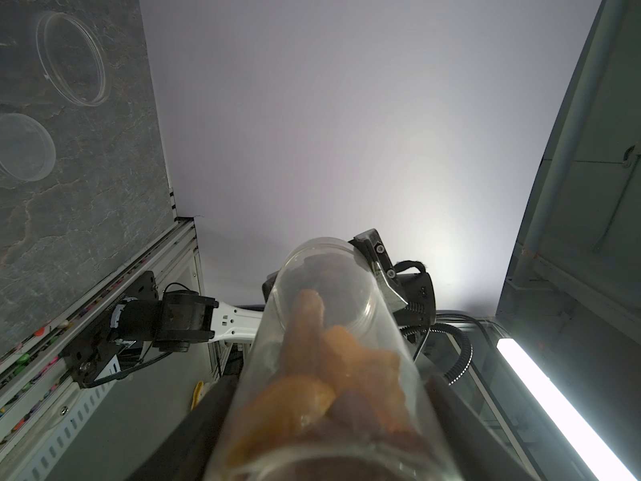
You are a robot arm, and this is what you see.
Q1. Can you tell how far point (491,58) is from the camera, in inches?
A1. 22.8 in

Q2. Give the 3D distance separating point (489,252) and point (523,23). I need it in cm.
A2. 51.1 cm

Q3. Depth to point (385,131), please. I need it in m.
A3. 0.630 m

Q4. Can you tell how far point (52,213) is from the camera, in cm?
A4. 32.5 cm

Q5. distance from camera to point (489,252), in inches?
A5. 30.3 in

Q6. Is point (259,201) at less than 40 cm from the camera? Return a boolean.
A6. false

